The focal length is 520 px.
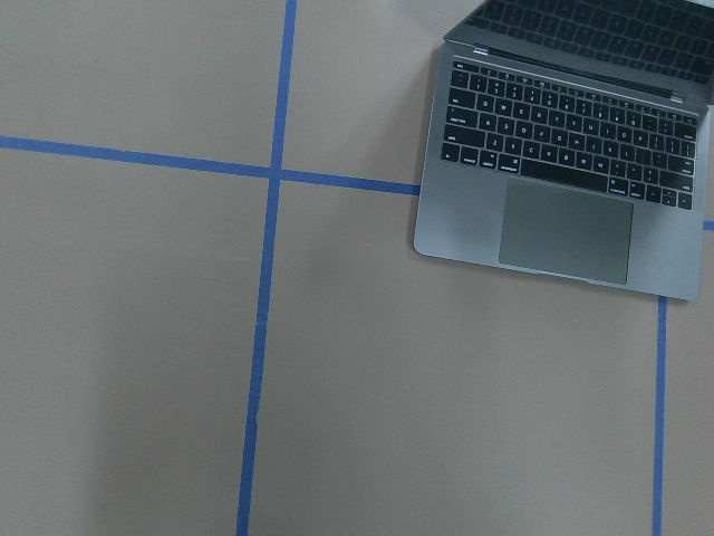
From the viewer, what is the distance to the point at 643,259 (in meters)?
0.525

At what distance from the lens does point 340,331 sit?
47.3 cm

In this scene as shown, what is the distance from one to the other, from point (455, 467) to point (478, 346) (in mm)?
113

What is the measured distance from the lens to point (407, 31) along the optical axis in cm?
50.9

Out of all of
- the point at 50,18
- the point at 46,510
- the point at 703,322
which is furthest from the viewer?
the point at 703,322

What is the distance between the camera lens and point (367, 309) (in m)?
0.478

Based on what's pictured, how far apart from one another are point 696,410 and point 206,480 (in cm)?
48.3

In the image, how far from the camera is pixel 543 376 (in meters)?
0.501

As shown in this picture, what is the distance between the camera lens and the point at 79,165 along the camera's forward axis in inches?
17.64

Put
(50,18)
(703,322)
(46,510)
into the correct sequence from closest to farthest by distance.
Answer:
(46,510), (50,18), (703,322)

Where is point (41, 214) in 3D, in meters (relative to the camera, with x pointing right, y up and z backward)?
(-0.268, 0.047, -0.440)

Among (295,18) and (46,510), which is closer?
(46,510)

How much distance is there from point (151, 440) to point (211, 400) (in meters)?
0.058

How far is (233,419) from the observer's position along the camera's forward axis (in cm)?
45.1

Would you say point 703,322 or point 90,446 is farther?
point 703,322

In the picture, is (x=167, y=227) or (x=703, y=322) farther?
(x=703, y=322)

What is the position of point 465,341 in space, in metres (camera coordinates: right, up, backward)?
(0.103, -0.067, -0.491)

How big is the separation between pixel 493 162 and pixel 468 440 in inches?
10.50

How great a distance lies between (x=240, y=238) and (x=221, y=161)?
0.237ft

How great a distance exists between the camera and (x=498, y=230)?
19.74 inches

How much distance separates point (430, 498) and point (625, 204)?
34.7 cm

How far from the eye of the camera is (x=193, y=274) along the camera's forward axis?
456 millimetres

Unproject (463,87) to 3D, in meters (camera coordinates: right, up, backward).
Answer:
(0.105, 0.179, -0.508)
